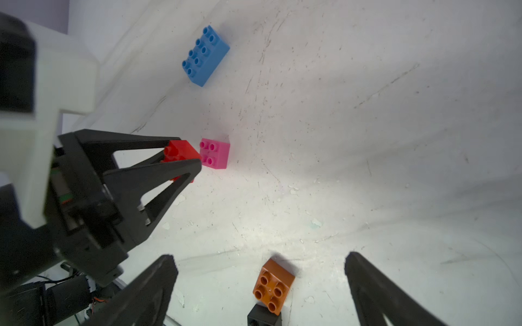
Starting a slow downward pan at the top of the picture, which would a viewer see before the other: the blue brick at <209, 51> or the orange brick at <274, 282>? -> The blue brick.
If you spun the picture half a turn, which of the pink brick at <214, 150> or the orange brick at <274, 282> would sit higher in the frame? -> The orange brick.
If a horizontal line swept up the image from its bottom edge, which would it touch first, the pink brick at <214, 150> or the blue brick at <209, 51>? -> The pink brick.
